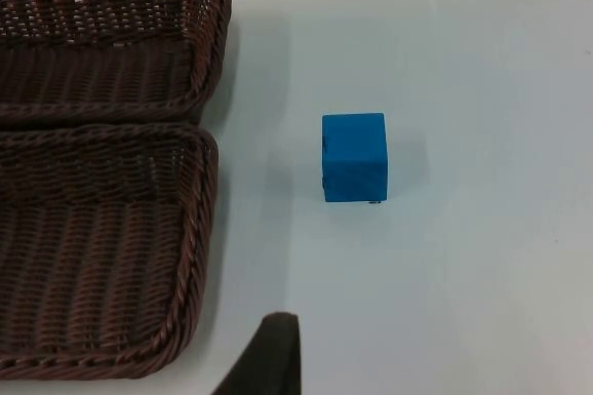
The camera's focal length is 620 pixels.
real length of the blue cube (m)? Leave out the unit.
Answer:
0.067
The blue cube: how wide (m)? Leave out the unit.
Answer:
0.047
